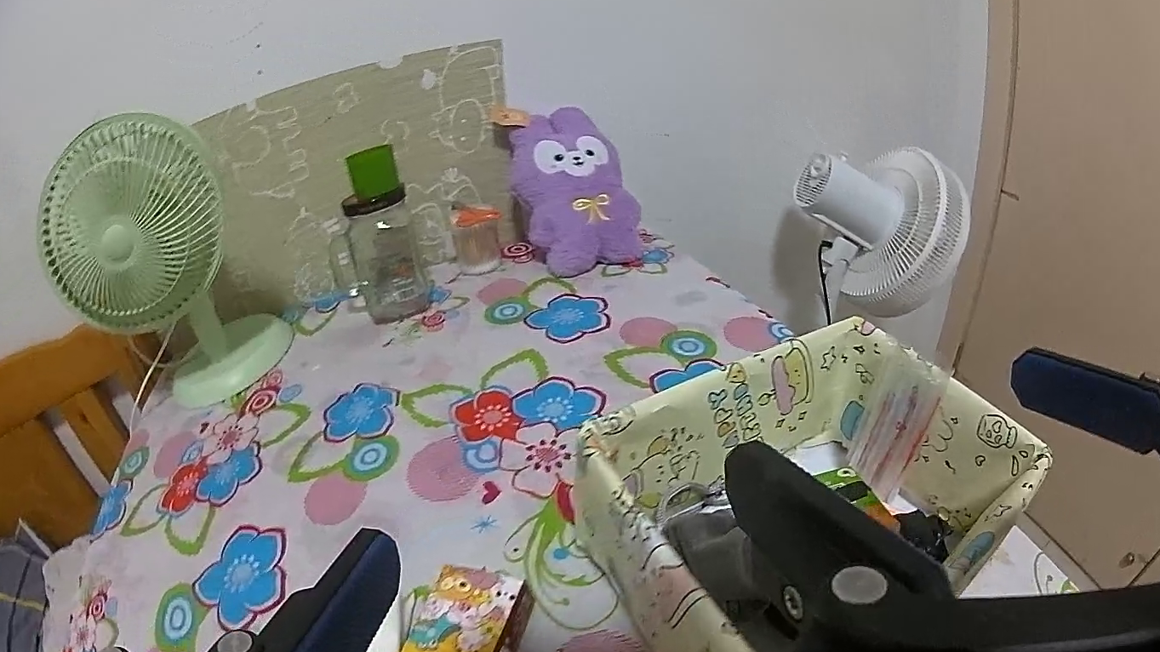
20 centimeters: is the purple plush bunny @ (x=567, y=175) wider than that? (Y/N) N.
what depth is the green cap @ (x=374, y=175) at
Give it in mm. 456
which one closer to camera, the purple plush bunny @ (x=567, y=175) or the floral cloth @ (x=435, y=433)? floral cloth
